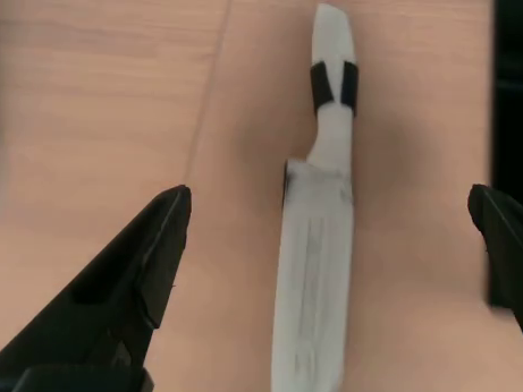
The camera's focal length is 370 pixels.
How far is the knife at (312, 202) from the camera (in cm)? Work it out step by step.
True size ≈ 4.4 cm
Edges: (284, 200), (352, 205)
Apparent size = sqrt((352 - 284)^2 + (205 - 200)^2) = 68 px
Depth = focal length * true size / apparent size = 370 * 4.4 / 68 = 23.9 cm
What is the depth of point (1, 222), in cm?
25.5
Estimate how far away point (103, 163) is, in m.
0.266
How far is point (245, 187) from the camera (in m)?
0.256
